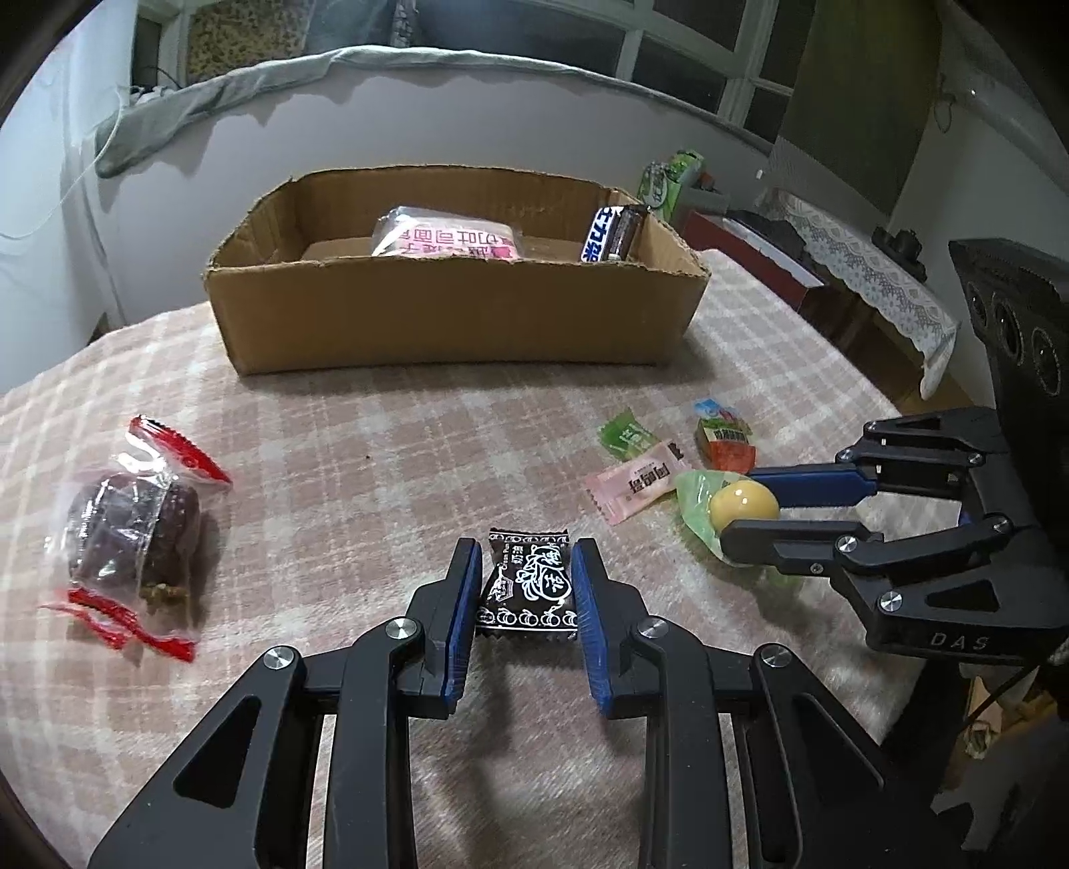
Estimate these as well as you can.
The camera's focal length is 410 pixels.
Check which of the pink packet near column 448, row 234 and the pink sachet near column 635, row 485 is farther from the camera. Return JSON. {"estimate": "pink packet"}
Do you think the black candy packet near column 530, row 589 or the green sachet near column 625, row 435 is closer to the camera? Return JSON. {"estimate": "black candy packet"}
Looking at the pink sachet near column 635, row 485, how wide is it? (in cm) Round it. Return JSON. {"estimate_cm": 2}
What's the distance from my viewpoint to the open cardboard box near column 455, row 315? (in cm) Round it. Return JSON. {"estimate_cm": 18}
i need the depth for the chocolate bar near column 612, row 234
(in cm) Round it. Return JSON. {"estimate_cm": 25}
